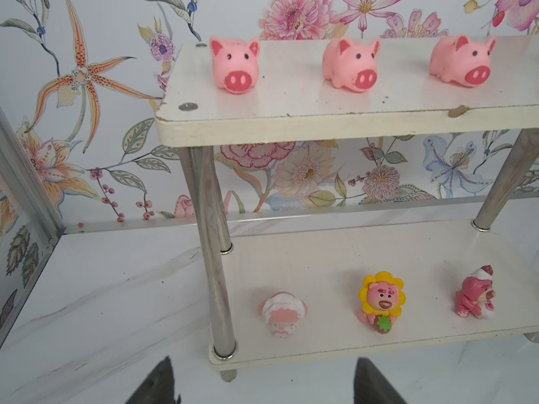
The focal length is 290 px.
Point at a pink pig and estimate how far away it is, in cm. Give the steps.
Position in the image: (236, 56)
Opposite edges: (212, 64), (258, 66)
Size in pixels = √((258 - 212)² + (66 - 64)²) = 46 px
Actual size ≈ 3.0 cm
Depth = focal length · actual size / size in pixels = 290 · 3.0 / 46 = 18.9 cm
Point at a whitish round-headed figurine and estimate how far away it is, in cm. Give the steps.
Position in the image: (282, 310)
Opposite edges: (267, 324), (302, 300)
Size in pixels = √((302 - 267)² + (324 - 300)²) = 42 px
Actual size ≈ 4.9 cm
Depth = focal length · actual size / size in pixels = 290 · 4.9 / 42 = 33.8 cm
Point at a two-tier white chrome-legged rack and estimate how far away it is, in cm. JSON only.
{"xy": [317, 265], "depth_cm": 45.6}
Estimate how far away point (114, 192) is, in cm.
60.7
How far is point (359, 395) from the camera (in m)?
0.091
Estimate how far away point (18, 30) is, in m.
0.426
